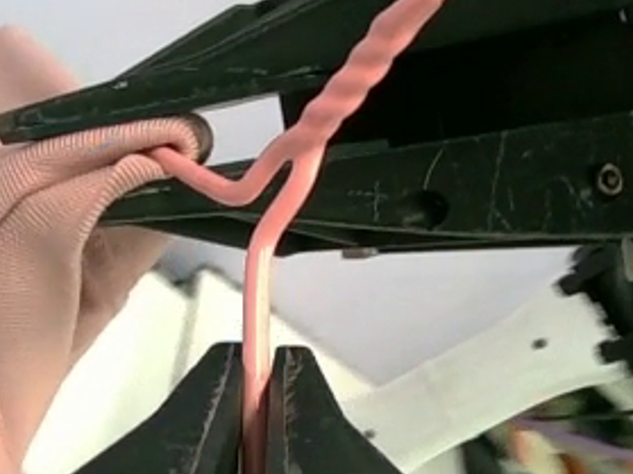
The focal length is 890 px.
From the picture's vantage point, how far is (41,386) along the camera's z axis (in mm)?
195

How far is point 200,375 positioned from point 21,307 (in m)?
0.072

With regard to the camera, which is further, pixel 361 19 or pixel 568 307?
pixel 568 307

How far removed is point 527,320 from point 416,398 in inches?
3.25

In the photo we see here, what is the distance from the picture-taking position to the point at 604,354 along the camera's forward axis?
513 mm

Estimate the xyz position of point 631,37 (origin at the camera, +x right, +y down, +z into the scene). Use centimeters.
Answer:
(5.9, -3.7, 16.7)

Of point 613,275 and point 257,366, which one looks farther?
point 613,275

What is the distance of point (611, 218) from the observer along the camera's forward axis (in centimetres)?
16.4

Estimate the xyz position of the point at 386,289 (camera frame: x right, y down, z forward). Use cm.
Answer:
(7.0, 5.3, 89.5)

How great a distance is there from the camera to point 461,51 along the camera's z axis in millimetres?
186

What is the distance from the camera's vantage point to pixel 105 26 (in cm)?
73.3

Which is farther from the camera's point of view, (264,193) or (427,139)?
(427,139)

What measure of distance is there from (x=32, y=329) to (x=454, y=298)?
73.9 centimetres

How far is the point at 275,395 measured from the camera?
0.115 m

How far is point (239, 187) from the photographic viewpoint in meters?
0.169

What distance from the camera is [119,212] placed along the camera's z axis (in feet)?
0.586

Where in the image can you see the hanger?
(370,64)

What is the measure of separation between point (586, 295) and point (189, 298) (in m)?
0.402
